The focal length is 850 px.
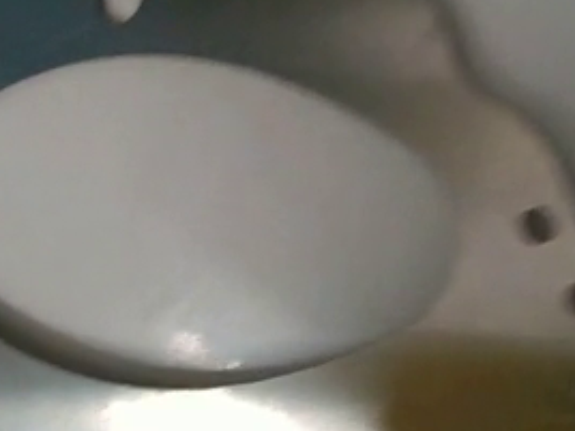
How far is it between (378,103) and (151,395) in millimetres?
60

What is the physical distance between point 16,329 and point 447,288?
84 millimetres

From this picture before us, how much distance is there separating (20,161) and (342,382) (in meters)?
0.07

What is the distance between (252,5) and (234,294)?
0.141ft

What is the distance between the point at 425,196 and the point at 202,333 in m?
0.04

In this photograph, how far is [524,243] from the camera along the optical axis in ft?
0.34

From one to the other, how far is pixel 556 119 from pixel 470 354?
3.1 cm

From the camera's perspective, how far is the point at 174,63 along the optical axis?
0.428 feet

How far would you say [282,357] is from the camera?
124 mm

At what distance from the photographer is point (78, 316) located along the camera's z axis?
145 mm

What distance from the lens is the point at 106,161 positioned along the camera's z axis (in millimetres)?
139

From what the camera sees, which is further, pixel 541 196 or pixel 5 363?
pixel 5 363

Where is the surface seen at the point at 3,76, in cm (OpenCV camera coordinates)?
(-5.1, -2.5, 14.9)

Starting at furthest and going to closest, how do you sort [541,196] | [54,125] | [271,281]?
1. [54,125]
2. [271,281]
3. [541,196]

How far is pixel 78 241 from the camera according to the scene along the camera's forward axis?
14.3cm

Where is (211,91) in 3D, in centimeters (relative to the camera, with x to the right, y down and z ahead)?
(-1.2, -1.9, 12.7)

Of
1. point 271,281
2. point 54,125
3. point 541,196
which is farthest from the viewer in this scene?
point 54,125

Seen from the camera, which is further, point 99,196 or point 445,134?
point 99,196

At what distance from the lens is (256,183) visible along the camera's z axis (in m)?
0.12

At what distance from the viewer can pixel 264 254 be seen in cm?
12.4

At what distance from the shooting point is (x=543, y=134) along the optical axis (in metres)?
0.10

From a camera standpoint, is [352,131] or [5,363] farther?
[5,363]

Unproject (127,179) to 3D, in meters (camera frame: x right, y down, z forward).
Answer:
(-0.026, -0.006, 0.137)
